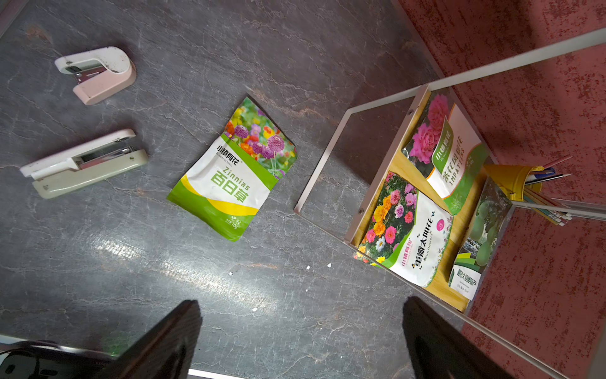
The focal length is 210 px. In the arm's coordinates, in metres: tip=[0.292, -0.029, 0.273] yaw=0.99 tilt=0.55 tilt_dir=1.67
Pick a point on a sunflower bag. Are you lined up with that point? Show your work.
Sunflower bag: at (222, 190)
Spot straight below the gripper: (228, 202)
Offset right in the picture ≈ -0.009 m
Offset up in the picture ≈ 0.017 m
Picture right, in the arm's axes = (cos(yaw), sin(yaw)) = (cos(0.99), sin(0.99)) = (0.549, 0.836)
Picture up, in the arm's axes = (-sin(yaw), cos(yaw)) = (-0.836, 0.549)
Move = offset right · picture right + offset up · picture up = -0.009 · (0.549, 0.836) + 0.017 · (-0.836, 0.549) = (-0.019, 0.002) m
Target = tip + move = (0.292, -0.029) + (-0.019, 0.002) = (0.273, -0.027) m
Distance to move = √((-0.019)² + 0.002²) = 0.019 m
Lined up (within 0.02 m)? 0.019 < 0.02, so yes
